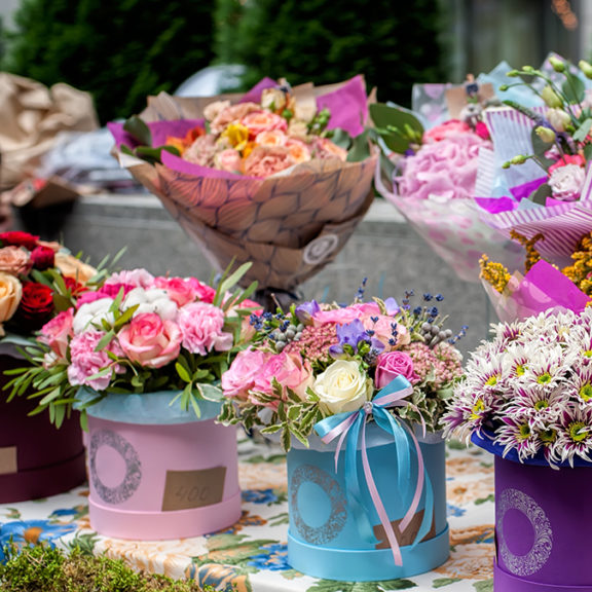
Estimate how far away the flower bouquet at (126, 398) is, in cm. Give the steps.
Edges: (131, 270), (131, 540)
Physical size ≈ 27.8 cm
Size in the image = 540 − 270 = 270 px
Focal length ≈ 2750 px
Depth = focal length × physical size ÷ size in the image = 2750 × 27.8 ÷ 270 = 283.1 cm
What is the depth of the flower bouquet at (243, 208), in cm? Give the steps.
Edges: (115, 155), (375, 155)
Physical size ≈ 29.4 cm
Size in the image = 375 − 115 = 260 px
Depth = focal length × physical size ÷ size in the image = 2750 × 29.4 ÷ 260 = 311.0 cm
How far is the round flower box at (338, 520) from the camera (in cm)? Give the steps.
Edges: (288, 502), (446, 502)
Physical size ≈ 15.6 cm
Size in the image = 446 − 288 = 158 px
Depth = focal length × physical size ÷ size in the image = 2750 × 15.6 ÷ 158 = 271.5 cm
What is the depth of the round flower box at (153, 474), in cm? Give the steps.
Edges: (87, 465), (238, 465)
Physical size ≈ 15.6 cm
Size in the image = 238 − 87 = 151 px
Depth = focal length × physical size ÷ size in the image = 2750 × 15.6 ÷ 151 = 284.1 cm
